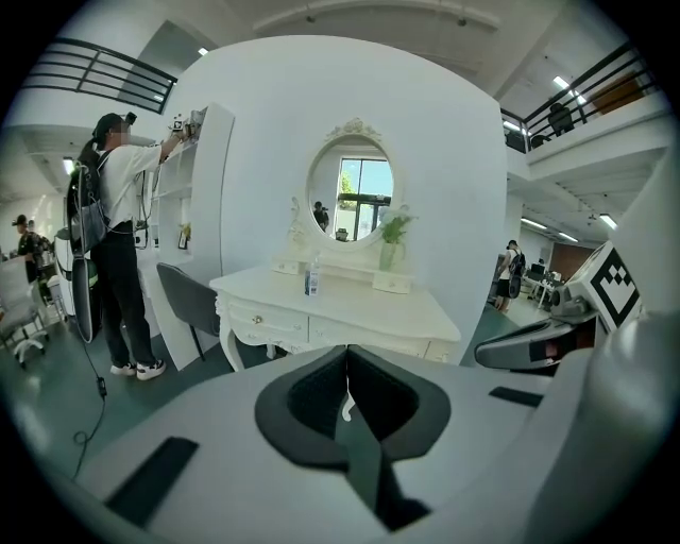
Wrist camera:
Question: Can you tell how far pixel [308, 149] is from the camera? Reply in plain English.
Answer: From where the picture was taken, pixel [308, 149] is about 790 millimetres away.

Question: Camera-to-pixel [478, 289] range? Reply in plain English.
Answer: From the look of it, pixel [478, 289] is 766 millimetres from the camera.

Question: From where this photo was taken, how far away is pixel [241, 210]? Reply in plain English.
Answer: Seen from the camera, pixel [241, 210] lies at a depth of 978 millimetres.

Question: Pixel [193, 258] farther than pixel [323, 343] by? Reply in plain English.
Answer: Depth-wise, pixel [193, 258] exceeds pixel [323, 343] by 351 millimetres.

